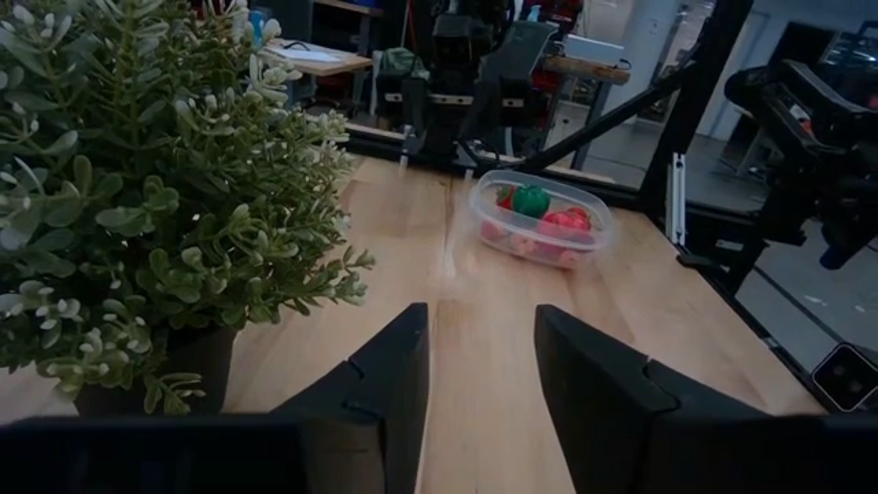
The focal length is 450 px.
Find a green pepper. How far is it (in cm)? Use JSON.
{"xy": [531, 201], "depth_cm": 55.3}
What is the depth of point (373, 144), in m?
0.730
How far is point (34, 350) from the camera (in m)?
0.130
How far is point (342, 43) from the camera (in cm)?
438.4
